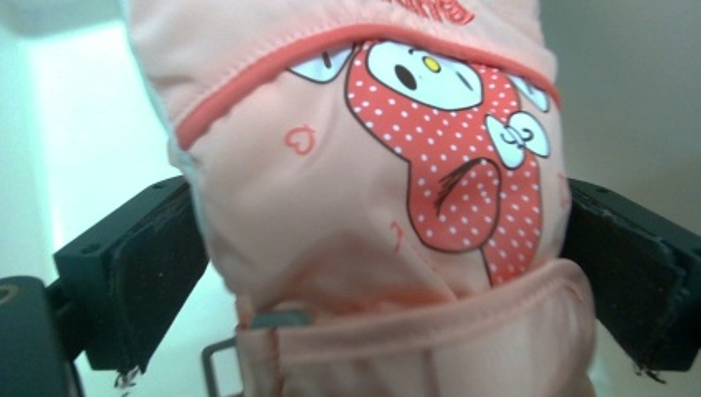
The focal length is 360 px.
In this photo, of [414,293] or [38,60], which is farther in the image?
[38,60]

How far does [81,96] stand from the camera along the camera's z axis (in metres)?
0.172

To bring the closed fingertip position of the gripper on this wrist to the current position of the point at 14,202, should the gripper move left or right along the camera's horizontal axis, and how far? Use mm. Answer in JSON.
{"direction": "left", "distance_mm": 160}

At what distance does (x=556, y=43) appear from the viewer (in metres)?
0.169

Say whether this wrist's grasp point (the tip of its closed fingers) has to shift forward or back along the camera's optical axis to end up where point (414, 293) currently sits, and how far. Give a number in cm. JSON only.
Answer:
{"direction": "back", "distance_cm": 5.8}

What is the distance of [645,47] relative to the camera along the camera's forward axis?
0.170 m

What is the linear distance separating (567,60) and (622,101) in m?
0.031

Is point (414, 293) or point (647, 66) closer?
point (414, 293)

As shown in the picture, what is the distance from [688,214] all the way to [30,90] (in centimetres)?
30.9

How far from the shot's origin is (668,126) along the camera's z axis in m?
0.163

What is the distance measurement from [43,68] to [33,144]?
0.129ft

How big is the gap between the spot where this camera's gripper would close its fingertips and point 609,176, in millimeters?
116

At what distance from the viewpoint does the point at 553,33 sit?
0.558ft

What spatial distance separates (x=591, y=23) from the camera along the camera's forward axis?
171mm

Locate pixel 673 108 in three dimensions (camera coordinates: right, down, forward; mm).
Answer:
(149, -42, 165)

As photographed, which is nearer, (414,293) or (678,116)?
(414,293)

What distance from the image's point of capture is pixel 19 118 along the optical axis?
16.8 cm

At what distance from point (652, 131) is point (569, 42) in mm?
56

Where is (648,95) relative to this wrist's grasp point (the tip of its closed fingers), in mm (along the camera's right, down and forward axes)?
(129, -56, 52)

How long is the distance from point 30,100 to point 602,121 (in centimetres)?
26.9

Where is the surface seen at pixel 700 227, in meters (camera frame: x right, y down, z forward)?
(0.153, 0.013, 0.156)

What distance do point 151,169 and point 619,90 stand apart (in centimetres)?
22.1

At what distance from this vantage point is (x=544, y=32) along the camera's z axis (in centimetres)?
17.0

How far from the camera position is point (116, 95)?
0.172 metres

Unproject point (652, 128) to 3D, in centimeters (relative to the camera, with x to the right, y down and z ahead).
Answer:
(13.8, -3.2, 16.3)
